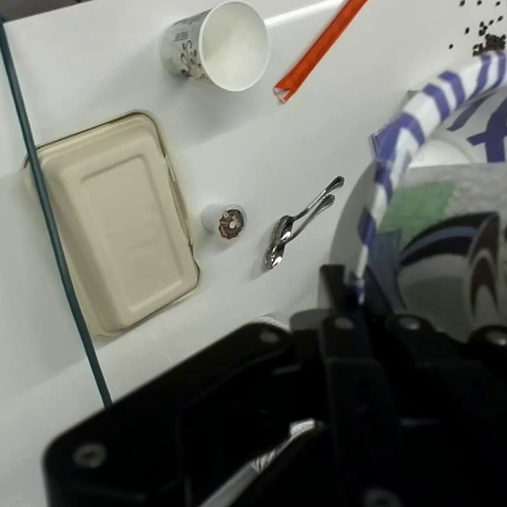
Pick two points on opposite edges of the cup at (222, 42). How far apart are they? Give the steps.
True size ≈ 11.5 cm
Edges: (170, 26), (267, 57)
Size in the image = √((267 - 170)² + (57 - 26)²) = 102 px
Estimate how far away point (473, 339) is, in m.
0.125
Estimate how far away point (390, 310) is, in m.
0.139
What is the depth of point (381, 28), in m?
0.817
